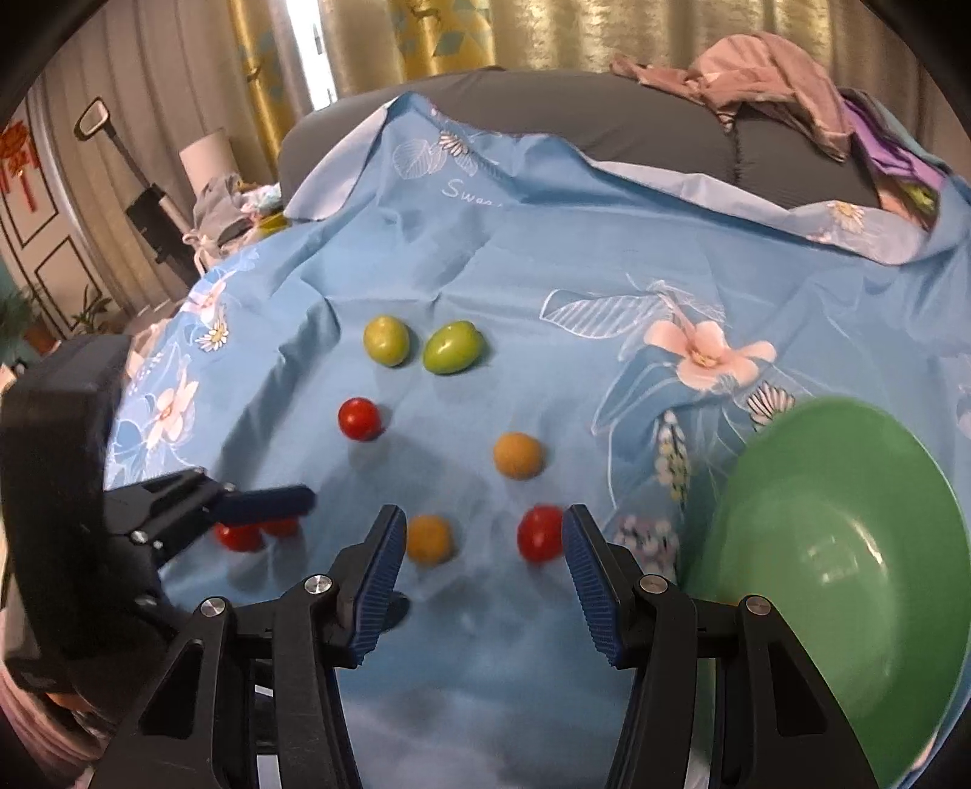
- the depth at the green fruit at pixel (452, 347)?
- 25.3 cm
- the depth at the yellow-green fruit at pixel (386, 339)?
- 26.5 cm
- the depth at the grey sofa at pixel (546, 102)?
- 37.7 cm
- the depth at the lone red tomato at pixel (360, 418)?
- 23.1 cm
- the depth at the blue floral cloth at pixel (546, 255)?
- 34.5 cm
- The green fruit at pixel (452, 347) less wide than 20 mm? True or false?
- false
